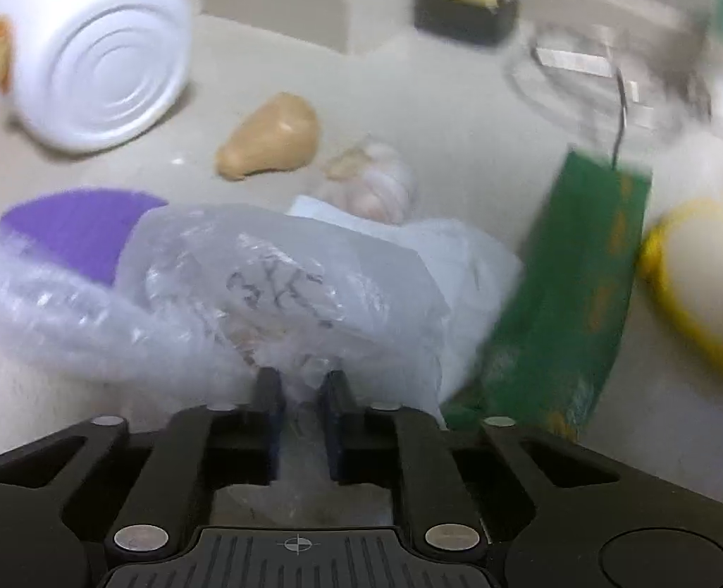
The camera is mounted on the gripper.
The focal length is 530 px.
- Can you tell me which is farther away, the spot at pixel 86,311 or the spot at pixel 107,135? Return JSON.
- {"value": "spot at pixel 107,135"}
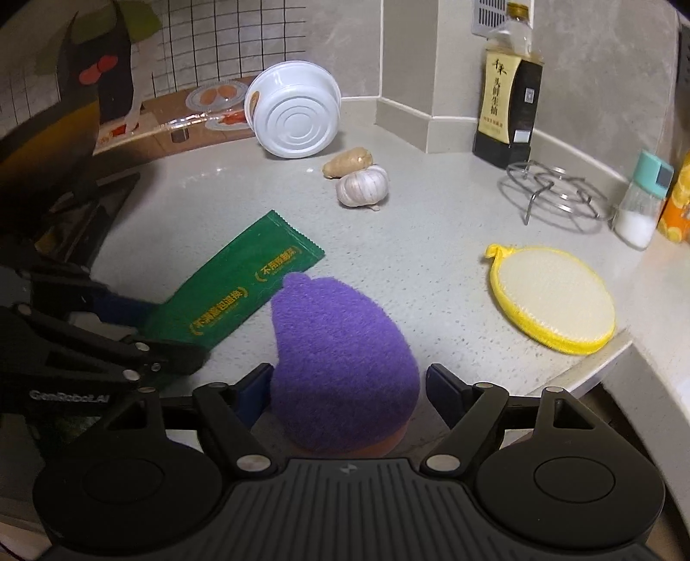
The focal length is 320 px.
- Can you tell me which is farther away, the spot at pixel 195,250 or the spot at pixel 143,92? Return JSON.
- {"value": "spot at pixel 143,92"}
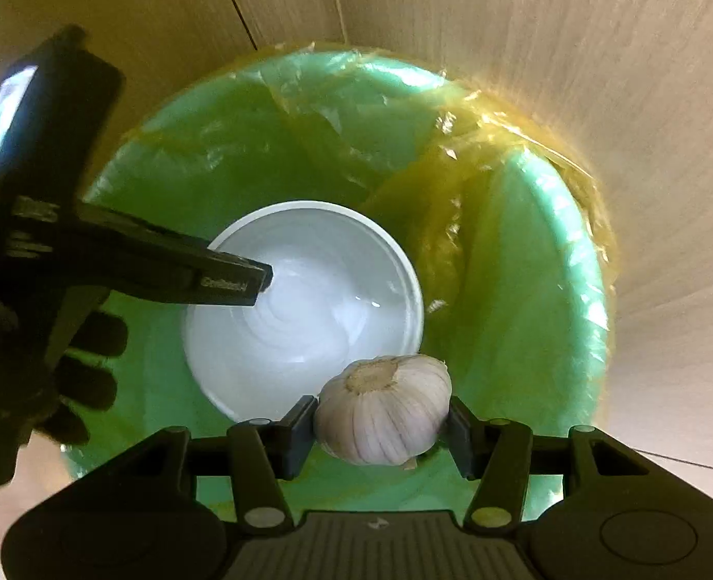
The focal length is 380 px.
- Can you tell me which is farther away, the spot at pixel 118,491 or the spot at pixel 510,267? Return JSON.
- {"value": "spot at pixel 510,267"}
